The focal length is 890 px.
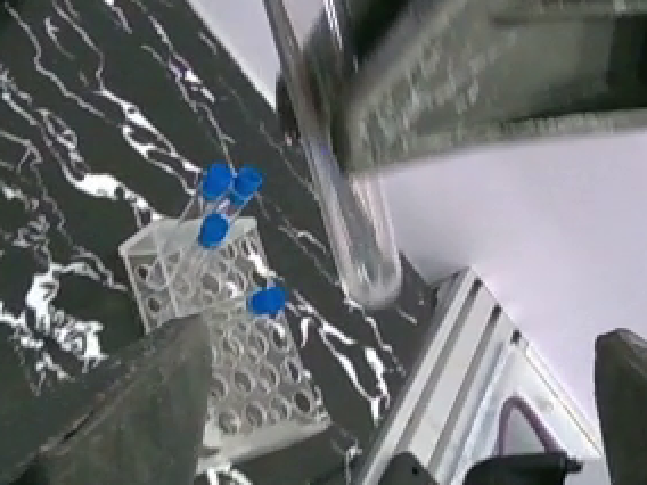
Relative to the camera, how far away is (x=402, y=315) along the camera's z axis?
26.14 inches

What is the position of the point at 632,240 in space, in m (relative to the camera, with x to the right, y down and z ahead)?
(0.249, -0.002, 0.695)

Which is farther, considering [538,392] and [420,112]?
[538,392]

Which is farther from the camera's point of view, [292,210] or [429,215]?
[429,215]

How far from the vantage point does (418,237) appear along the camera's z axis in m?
0.760

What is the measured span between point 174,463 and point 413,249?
0.648m

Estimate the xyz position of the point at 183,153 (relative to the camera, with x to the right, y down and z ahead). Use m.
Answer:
(-0.087, -0.056, 0.574)

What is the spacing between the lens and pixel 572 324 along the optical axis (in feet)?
2.476

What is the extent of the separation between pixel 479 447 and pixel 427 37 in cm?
56.6

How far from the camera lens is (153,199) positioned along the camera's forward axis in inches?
21.21

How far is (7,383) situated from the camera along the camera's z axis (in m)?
0.426

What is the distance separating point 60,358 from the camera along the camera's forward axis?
1.482 feet

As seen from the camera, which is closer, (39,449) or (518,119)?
(39,449)

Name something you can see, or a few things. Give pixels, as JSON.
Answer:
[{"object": "held tube", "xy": [322, 92]}]

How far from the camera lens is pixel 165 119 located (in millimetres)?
575

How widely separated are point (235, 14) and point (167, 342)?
559 millimetres

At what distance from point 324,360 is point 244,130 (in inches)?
6.64

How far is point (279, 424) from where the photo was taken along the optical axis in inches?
20.25
